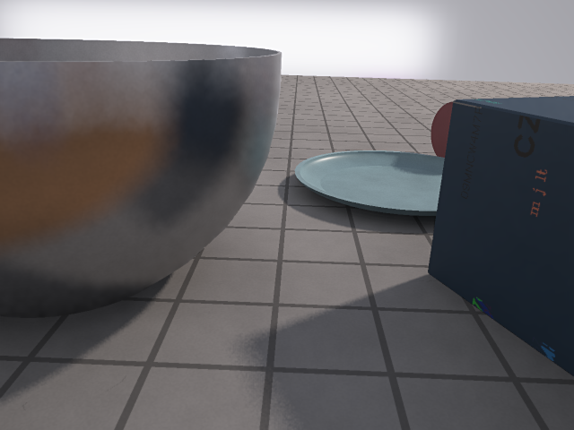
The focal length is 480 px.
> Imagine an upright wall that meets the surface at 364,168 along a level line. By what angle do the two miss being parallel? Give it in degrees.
about 88°
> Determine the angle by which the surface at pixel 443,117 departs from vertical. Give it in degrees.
about 0°
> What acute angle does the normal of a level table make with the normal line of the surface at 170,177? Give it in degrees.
about 77°
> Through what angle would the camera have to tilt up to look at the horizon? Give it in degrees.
about 21°
